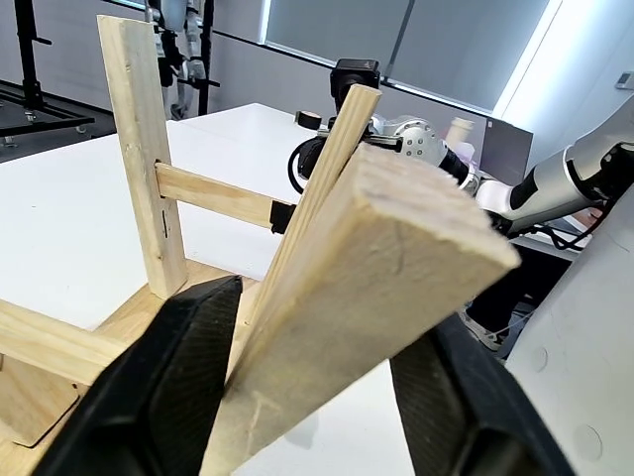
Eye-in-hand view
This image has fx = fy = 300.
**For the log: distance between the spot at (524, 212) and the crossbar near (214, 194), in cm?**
approx 36.2cm

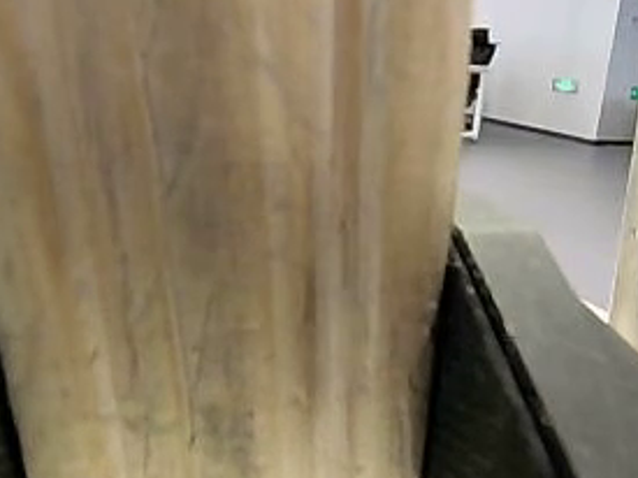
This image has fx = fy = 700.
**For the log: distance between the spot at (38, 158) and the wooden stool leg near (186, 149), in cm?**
approx 1.3cm

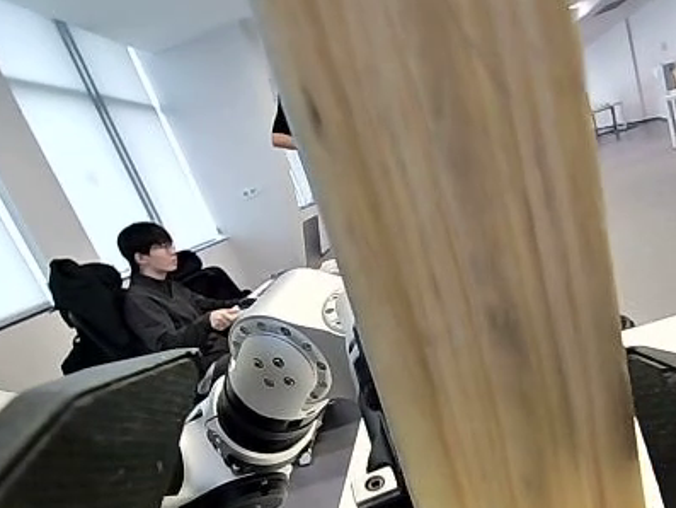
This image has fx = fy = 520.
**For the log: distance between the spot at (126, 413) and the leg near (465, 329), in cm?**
approx 5.2cm

